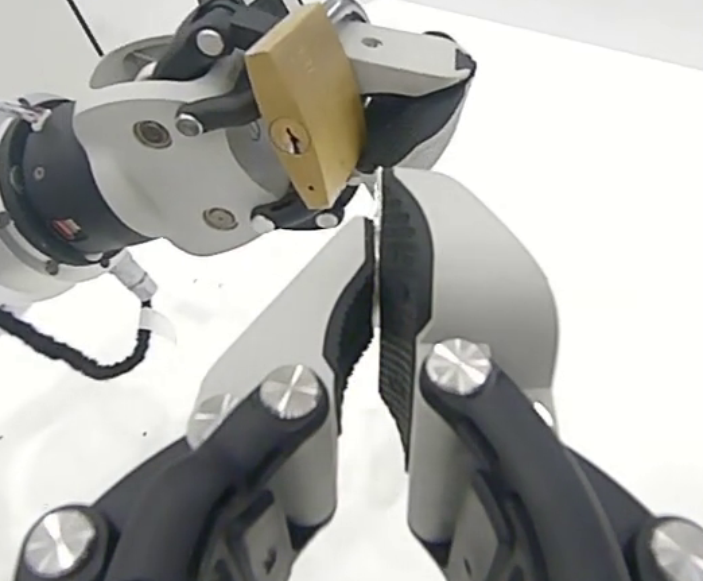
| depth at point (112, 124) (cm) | 18.8 |
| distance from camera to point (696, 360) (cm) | 30.9 |
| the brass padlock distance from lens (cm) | 17.5 |
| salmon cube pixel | salmon cube not visible |
